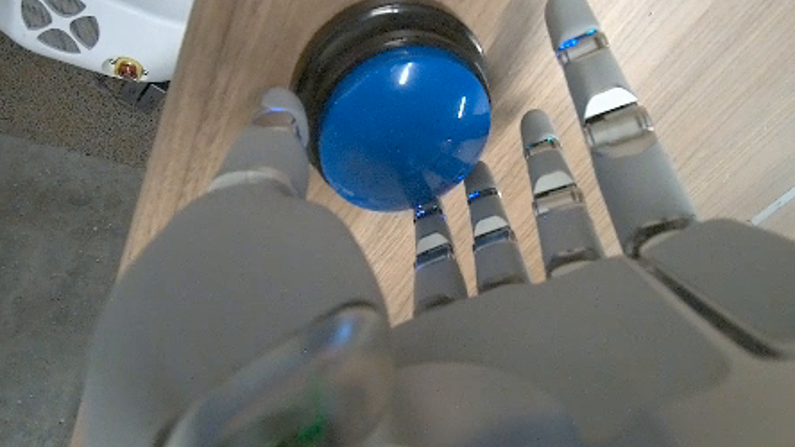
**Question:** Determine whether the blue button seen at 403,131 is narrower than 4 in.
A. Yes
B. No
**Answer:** A

